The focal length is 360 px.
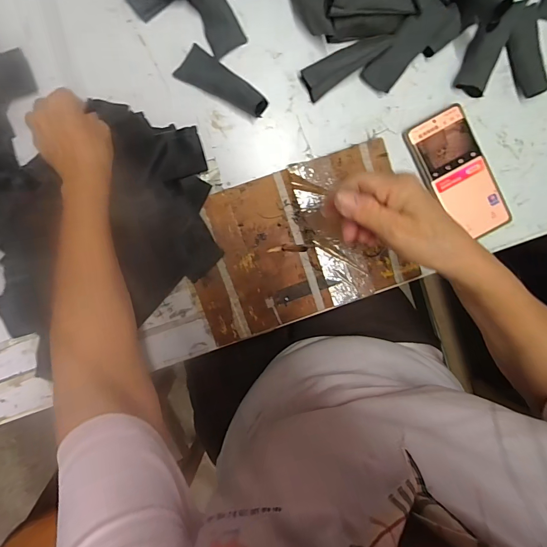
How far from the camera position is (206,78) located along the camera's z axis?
41.3 cm

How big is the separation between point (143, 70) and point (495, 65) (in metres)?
0.42

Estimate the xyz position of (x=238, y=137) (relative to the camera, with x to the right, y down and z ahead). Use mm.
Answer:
(-42, -163, 433)

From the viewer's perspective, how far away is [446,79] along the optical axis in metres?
0.44

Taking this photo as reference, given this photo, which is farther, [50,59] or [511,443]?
[50,59]

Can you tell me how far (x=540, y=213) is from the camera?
46.1 cm

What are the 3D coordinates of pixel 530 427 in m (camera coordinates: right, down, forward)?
(0.187, 0.112, 0.263)

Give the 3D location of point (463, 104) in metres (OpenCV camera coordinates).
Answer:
(0.233, -0.207, 0.442)

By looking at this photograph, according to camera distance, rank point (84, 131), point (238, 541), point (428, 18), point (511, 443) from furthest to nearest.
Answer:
point (428, 18) → point (84, 131) → point (511, 443) → point (238, 541)

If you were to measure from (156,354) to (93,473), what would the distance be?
0.23 metres

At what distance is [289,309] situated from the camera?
44.6 centimetres

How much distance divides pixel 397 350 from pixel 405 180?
24.3 centimetres

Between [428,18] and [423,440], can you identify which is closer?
[423,440]

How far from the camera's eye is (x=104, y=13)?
41.4cm

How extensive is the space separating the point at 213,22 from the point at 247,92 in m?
0.09

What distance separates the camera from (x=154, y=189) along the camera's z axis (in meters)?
0.41

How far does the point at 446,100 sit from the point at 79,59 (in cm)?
43.6

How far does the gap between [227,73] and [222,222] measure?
16.8cm

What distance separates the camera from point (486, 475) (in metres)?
0.23

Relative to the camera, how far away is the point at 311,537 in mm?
208

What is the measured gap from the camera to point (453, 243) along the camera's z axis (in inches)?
10.72

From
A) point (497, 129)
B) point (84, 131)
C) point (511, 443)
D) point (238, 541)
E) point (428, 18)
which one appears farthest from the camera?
point (497, 129)

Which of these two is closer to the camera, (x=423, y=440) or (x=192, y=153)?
(x=423, y=440)
